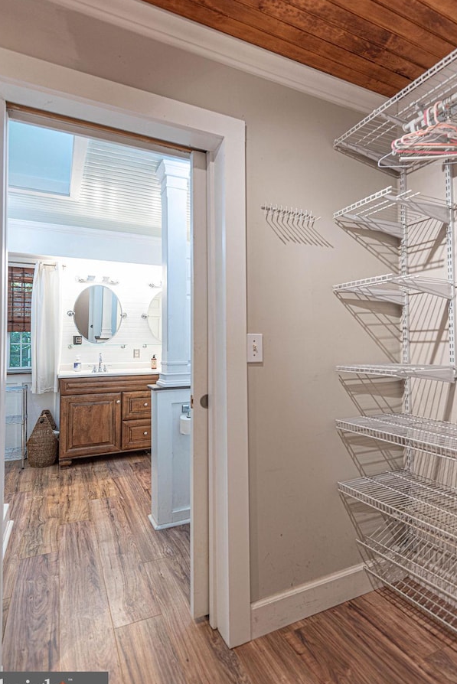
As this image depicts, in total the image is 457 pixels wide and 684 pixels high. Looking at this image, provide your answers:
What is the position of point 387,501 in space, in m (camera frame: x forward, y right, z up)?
(1.60, 0.70, -0.70)

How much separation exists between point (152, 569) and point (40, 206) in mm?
3487

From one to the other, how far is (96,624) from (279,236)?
187cm

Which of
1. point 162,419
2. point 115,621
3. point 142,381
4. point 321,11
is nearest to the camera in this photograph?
point 321,11

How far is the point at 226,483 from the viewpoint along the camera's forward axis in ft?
4.83

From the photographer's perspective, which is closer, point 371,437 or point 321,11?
point 321,11

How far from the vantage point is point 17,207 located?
12.4 feet

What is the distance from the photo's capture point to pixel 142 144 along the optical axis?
1544 millimetres

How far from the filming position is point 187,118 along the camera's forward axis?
142 cm

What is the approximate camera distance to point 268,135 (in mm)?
1611

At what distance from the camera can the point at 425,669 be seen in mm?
1324

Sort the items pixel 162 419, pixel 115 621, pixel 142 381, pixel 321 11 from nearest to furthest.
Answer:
pixel 321 11 → pixel 115 621 → pixel 162 419 → pixel 142 381

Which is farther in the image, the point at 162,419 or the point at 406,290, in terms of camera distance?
the point at 162,419

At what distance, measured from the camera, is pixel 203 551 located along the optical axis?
5.28 ft

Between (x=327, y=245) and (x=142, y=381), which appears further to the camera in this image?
(x=142, y=381)

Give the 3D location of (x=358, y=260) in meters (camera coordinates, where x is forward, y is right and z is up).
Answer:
(1.83, 0.65, 0.41)

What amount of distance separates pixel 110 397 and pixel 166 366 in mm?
1531

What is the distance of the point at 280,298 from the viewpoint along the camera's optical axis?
1.62m

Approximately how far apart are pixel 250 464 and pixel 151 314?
357cm

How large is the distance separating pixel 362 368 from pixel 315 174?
3.07ft

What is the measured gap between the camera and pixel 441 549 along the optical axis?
66.6 inches

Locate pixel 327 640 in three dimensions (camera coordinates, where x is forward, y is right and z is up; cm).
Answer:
(147, 40, -121)

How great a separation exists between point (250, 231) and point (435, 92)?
107 centimetres
